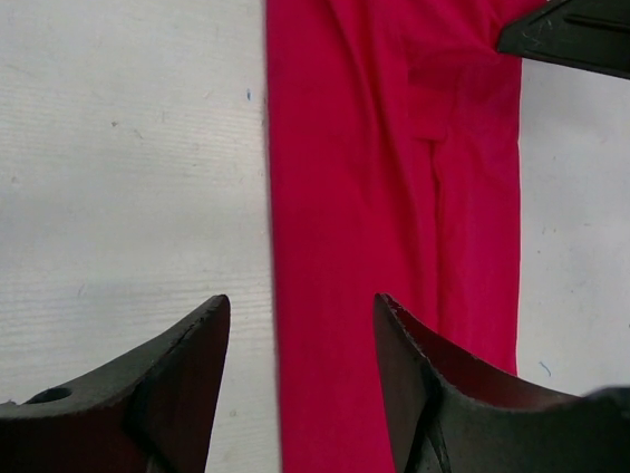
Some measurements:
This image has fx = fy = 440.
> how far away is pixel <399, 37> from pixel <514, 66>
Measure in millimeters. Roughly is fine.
That's roughly 122 millimeters.
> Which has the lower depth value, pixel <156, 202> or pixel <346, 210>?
Pixel <156, 202> is the nearer one.
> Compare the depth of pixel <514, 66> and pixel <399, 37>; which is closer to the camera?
pixel <399, 37>
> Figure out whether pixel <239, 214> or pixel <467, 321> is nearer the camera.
Pixel <239, 214> is closer to the camera.
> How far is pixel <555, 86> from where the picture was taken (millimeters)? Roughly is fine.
The depth is 372 millimeters.
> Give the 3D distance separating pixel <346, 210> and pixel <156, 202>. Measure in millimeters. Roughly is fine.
roughly 119 millimeters
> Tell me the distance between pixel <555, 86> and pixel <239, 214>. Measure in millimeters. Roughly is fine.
Approximately 303 millimeters.
